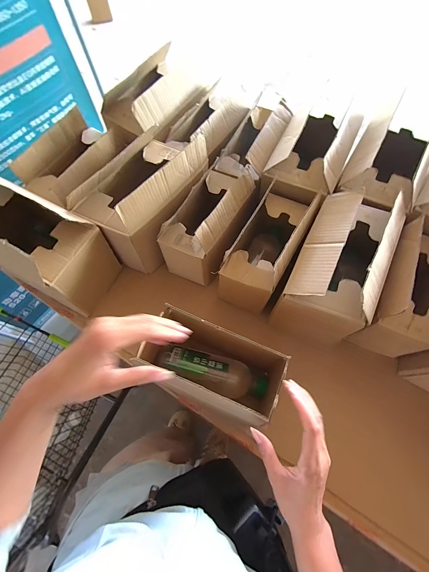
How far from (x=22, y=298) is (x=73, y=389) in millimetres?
1053

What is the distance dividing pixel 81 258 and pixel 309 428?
1.370 feet

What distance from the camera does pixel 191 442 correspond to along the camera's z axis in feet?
3.513

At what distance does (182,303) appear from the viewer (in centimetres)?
59.7

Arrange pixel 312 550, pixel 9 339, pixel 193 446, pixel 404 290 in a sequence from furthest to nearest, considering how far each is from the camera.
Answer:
pixel 193 446, pixel 9 339, pixel 404 290, pixel 312 550

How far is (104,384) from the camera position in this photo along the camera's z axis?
0.251 meters

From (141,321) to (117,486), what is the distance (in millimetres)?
320

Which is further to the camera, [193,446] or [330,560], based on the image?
[193,446]

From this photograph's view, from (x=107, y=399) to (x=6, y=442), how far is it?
2.586ft

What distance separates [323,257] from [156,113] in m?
0.438

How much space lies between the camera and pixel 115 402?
3.221 feet

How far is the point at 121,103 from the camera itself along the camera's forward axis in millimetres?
564

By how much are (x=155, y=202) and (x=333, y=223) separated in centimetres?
30.4

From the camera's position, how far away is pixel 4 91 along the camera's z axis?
2.197ft

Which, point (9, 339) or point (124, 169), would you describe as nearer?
point (124, 169)

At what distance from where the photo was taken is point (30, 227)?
549 mm

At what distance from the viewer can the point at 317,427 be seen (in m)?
0.288

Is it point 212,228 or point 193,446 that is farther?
point 193,446

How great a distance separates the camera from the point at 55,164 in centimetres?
55.2

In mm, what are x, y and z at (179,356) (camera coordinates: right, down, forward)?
(-61, 123, 453)

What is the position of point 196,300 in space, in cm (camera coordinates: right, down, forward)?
(-4.1, 3.2, 59.3)

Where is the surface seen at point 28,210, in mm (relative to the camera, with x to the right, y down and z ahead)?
(-370, -150, 520)

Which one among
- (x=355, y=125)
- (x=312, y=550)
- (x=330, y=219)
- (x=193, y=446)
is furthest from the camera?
(x=193, y=446)
